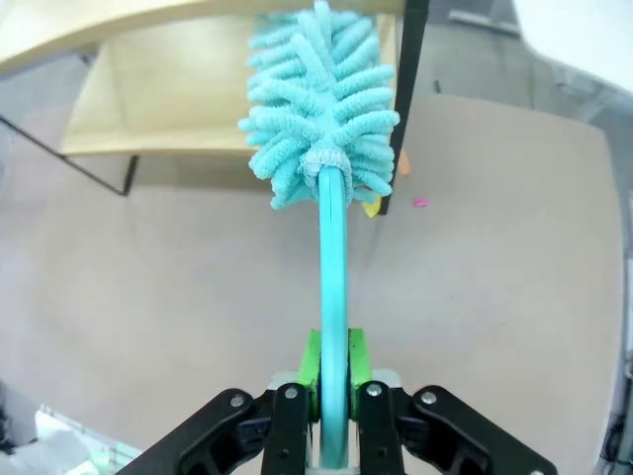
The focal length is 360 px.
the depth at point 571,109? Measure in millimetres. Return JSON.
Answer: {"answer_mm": 1332}
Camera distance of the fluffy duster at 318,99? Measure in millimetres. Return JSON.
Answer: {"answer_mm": 126}
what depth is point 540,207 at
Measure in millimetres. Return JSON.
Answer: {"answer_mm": 445}
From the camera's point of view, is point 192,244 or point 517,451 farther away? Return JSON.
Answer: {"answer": "point 192,244"}
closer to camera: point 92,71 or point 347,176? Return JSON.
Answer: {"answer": "point 347,176"}
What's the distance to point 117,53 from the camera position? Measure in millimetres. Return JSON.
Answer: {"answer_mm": 383}
